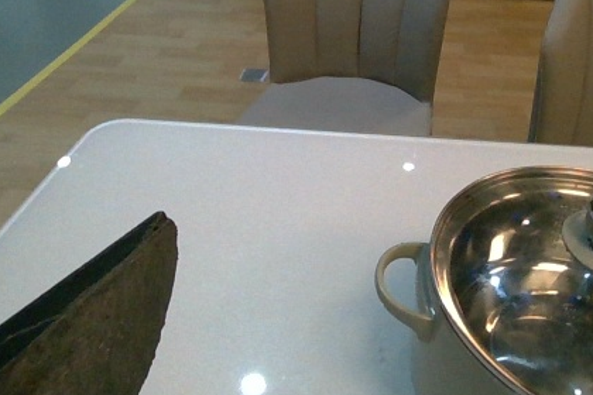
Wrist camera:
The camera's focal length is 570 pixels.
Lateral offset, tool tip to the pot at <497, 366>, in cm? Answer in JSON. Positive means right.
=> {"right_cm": 7.4}
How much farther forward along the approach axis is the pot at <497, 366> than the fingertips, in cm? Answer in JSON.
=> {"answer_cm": 13.2}
